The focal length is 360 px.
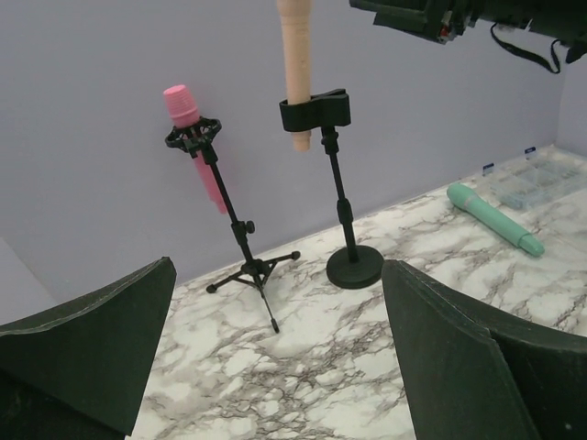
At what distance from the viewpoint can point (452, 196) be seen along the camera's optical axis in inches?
29.86

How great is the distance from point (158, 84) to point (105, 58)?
3.23 inches

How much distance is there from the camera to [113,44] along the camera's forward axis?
53.9 centimetres

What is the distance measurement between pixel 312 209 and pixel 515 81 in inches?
20.82

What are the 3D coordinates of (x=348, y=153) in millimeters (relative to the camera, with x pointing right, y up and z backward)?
(110, 147, -746)

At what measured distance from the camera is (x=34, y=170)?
0.587 metres

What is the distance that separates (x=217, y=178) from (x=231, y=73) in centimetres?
19.4

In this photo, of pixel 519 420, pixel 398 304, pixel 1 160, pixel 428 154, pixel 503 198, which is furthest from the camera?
pixel 428 154

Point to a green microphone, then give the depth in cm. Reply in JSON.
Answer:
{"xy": [495, 218], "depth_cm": 66.4}

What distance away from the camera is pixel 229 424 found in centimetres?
48.0

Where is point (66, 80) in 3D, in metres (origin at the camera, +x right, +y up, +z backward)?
(-0.351, 0.221, -0.543)

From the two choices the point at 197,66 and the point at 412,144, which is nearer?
the point at 197,66

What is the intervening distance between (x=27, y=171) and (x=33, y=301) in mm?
232

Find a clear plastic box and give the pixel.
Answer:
(541, 179)

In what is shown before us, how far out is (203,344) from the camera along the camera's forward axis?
610 millimetres

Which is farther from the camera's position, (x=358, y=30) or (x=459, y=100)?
(x=459, y=100)

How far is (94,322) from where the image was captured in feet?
0.295

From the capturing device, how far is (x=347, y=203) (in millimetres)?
599

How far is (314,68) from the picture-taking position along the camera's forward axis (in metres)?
0.645
